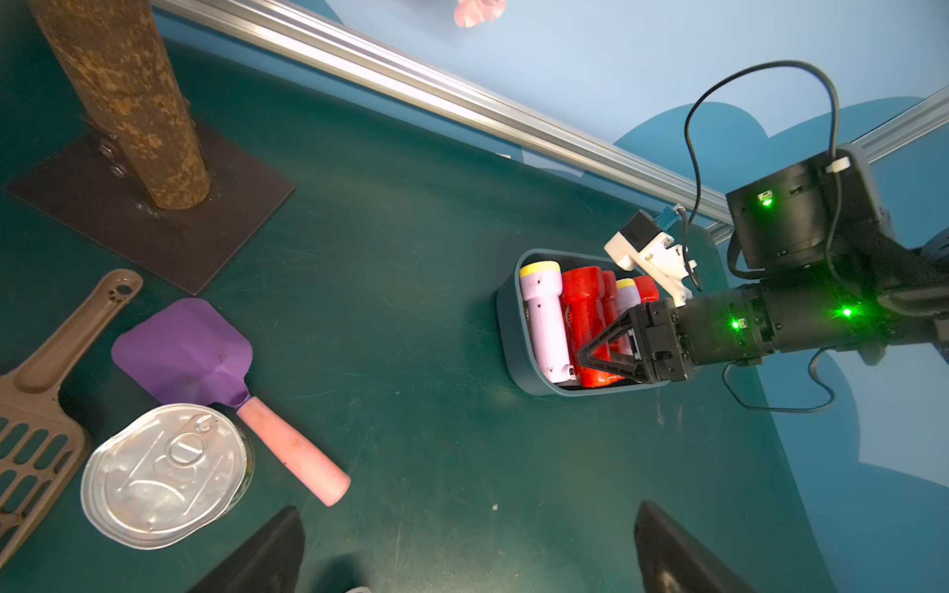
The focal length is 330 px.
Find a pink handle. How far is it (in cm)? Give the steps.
Position in the image: (304, 460)
Endpoints: (245, 403), (342, 495)
Span in the image = √((342 − 245)² + (495 − 403)²) = 134 px
Real span ≈ 10.0 cm
Depth = focal length × real span / span in the image = 330 × 10.0 / 134 = 24.6 cm
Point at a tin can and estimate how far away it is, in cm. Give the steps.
Position in the image: (166, 476)
Endpoints: (131, 424), (200, 528)
Span in the image = √((200 − 131)² + (528 − 424)²) = 125 px
Real span ≈ 7.1 cm
Depth = focal length × real span / span in the image = 330 × 7.1 / 125 = 18.7 cm
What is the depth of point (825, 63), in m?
0.457
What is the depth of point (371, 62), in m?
0.348
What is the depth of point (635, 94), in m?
0.470
